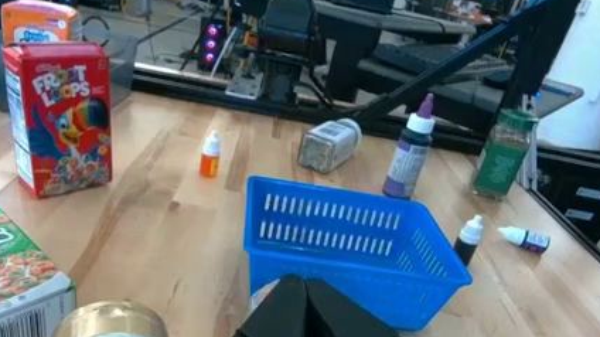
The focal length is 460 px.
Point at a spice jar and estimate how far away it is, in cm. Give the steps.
Location: (501, 159)
Endpoints: (485, 195), (522, 111)
Apparent size = sqrt((522 - 485)**2 + (195 - 111)**2) = 92 px
Real size ~ 12.0 cm
Distance = focal length * real size / apparent size = 460 * 12.0 / 92 = 60.0 cm
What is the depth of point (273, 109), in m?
0.778
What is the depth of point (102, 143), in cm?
45.5
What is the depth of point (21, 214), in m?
0.416
